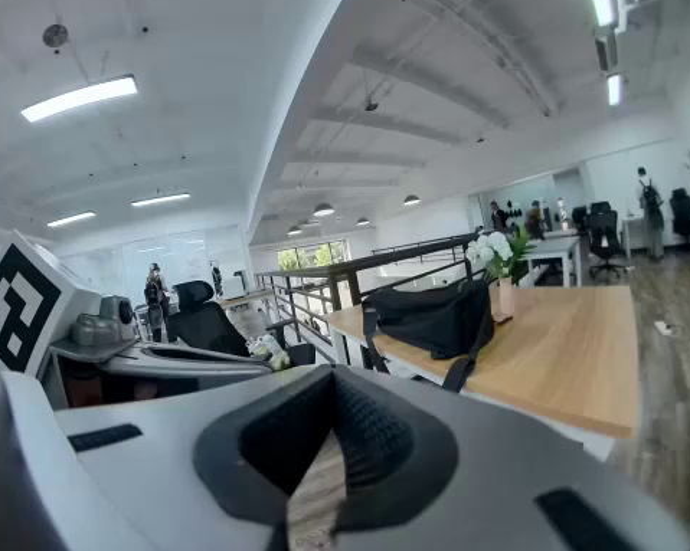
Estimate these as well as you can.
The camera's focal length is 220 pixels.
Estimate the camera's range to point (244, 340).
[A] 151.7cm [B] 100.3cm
A

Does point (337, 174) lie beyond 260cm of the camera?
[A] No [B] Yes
B

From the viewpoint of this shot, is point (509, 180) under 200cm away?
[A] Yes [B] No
B

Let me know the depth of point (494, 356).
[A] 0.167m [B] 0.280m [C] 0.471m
C

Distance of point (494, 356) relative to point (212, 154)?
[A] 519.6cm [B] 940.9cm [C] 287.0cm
A

